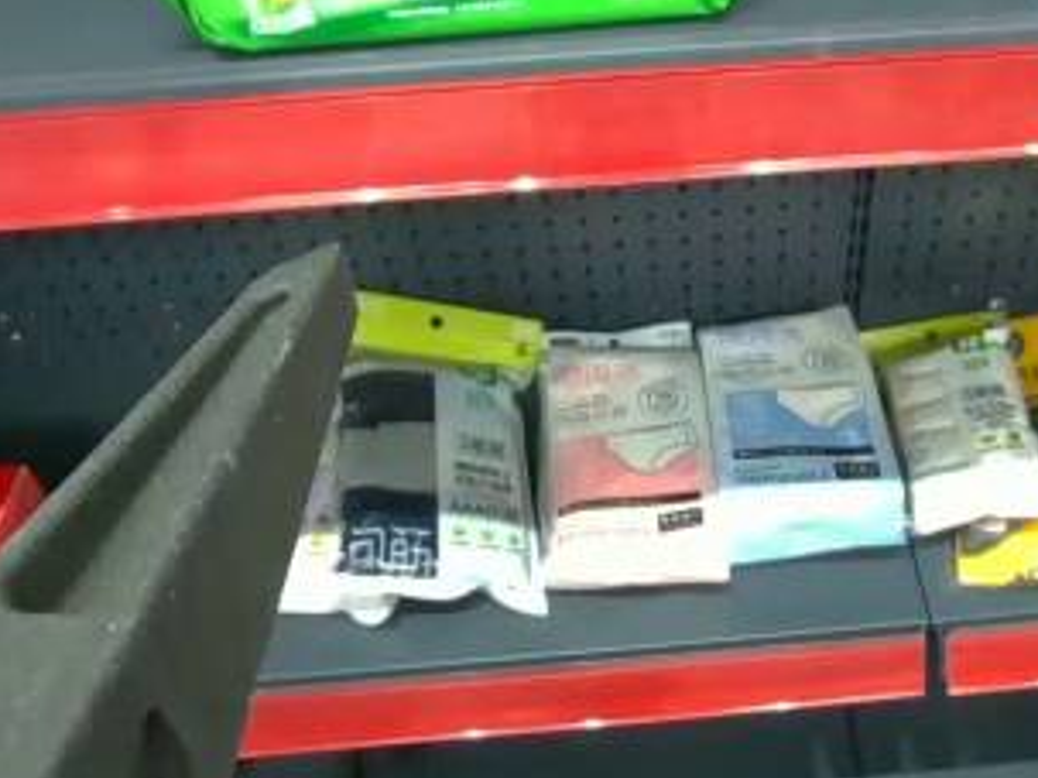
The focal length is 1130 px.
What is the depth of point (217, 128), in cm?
38.1
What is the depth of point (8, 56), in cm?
40.6
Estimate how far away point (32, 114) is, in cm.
37.9
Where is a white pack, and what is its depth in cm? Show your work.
Position in the image: (638, 536)
Edge pixels: (545, 462), (709, 451)
Span in pixels = sqrt((709 - 545)^2 + (462 - 451)^2) = 164 px
Physical span ≈ 11.0 cm
Depth = focal length * physical span / span in pixels = 1130 * 11.0 / 164 = 75.8 cm
